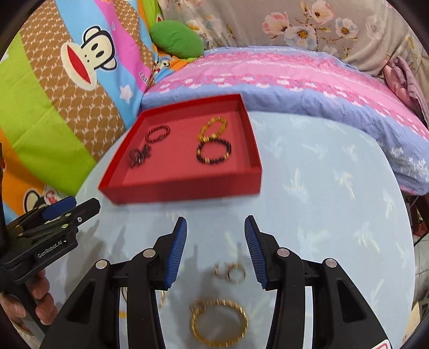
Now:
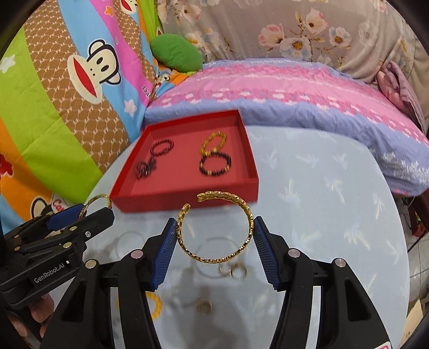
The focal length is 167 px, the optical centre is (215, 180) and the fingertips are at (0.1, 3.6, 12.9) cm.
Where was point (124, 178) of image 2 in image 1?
[116, 166]
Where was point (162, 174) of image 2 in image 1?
[157, 162]
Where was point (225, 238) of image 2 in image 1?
[223, 233]
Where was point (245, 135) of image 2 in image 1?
[247, 121]
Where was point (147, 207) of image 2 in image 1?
[139, 198]
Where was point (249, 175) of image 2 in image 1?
[251, 164]
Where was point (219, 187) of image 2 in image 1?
[218, 176]
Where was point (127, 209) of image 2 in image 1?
[118, 199]
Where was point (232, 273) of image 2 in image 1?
[230, 273]
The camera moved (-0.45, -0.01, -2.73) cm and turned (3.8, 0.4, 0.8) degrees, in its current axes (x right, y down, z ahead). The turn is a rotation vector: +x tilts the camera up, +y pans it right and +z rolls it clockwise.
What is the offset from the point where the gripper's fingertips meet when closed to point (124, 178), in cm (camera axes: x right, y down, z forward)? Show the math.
Same point in image 1: (116, 166)
Lens distortion: too large to triangulate
Depth: about 29.0 cm
Right of the camera: about -17.6 cm
Down from the camera: about -0.5 cm
From the fingertips = (right, down, depth) - fingertips = (-17.6, -0.5, 29.0) - (0.1, 3.6, 12.9) = (-17.7, -4.1, 16.1) cm
Between the fingers? no
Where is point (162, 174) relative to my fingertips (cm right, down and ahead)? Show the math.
Same point in image 1: (157, 162)
Lens distortion: small
Corrected for the turn = (157, 162) rotated by (-3.8, -0.4, -0.8) degrees = (156, 174)
Shift in x = 156 - 162 = -6 px, too small to triangulate
Depth: about 32.6 cm
Right of the camera: about -10.7 cm
Down from the camera: about -1.2 cm
From the fingertips = (right, down, depth) - fingertips = (-10.7, -1.2, 32.6) - (0.1, 3.6, 12.9) = (-10.8, -4.8, 19.7) cm
Between the fingers? no
